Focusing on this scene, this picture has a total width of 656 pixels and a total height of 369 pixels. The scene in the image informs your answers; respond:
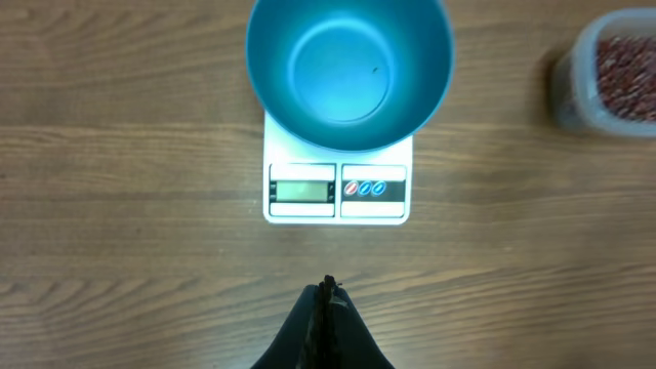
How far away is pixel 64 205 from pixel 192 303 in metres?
0.167

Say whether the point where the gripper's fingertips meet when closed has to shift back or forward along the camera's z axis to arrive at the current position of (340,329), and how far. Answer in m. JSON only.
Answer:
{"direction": "back", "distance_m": 0.027}

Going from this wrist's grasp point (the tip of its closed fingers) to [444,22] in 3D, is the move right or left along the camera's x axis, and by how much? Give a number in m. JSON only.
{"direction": "right", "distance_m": 0.096}

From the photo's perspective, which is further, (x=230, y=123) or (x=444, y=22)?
(x=230, y=123)

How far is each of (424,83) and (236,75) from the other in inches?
7.78

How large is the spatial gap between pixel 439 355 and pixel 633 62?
37.2cm

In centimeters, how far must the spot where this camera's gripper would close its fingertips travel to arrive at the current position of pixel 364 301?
28.6

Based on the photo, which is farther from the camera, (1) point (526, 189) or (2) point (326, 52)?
(1) point (526, 189)

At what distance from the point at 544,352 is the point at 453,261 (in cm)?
15.0

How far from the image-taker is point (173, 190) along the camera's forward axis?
0.351 meters

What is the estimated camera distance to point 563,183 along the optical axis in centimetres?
38.2

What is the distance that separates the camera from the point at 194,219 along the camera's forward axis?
352mm

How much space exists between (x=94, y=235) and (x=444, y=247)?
374mm

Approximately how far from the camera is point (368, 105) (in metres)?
0.334

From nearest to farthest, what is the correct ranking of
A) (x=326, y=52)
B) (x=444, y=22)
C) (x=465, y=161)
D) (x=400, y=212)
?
(x=444, y=22), (x=326, y=52), (x=400, y=212), (x=465, y=161)

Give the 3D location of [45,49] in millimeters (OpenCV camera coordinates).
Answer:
(-297, -142, 345)

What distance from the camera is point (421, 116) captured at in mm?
275

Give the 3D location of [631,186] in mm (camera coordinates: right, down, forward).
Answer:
(356, 1, 388)

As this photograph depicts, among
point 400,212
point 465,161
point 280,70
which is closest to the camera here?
point 280,70

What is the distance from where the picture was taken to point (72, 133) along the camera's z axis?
34.5cm

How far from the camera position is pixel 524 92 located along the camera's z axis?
38.2cm

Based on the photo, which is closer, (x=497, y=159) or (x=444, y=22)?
(x=444, y=22)

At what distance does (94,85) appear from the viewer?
0.348 meters

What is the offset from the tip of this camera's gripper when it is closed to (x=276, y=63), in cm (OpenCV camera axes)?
(-4.7, -14.5, 20.8)

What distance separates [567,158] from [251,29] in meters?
0.371

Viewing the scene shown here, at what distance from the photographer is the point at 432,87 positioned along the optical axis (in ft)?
0.947

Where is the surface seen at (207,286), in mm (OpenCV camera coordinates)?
(-129, 108, 351)
